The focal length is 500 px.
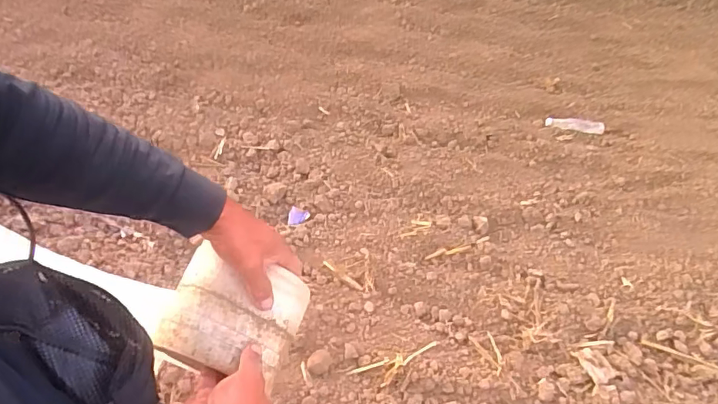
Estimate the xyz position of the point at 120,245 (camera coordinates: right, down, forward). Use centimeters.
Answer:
(-89.0, 16.2, 185.2)

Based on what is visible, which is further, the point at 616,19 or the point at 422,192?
the point at 616,19

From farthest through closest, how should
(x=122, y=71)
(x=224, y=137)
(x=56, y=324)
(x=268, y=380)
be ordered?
(x=122, y=71), (x=224, y=137), (x=268, y=380), (x=56, y=324)

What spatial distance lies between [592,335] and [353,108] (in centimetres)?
130.5

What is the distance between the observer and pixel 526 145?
2.05 meters

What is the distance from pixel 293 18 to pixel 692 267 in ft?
6.97

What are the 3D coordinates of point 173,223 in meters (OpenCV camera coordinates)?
(-0.198, 0.023, 0.530)

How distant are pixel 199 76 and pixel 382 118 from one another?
0.92m

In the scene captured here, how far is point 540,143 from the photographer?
204.8cm

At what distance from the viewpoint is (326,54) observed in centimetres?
247.9

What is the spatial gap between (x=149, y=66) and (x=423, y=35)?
1.36 meters

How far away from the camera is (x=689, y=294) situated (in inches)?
64.89

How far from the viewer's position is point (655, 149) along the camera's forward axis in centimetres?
204.5

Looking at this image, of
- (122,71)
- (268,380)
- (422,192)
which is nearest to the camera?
(268,380)

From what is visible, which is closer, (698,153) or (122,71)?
(698,153)

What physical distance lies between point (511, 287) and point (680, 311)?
0.54 metres

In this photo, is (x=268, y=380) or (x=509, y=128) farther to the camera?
(x=509, y=128)

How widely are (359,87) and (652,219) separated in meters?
1.32

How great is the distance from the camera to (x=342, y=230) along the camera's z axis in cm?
184.2

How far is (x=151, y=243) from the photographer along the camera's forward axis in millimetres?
1846

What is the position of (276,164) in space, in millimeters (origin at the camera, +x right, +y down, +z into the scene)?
(-342, -156, 2068)

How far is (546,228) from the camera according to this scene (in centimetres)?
183.3

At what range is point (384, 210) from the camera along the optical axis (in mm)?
1873
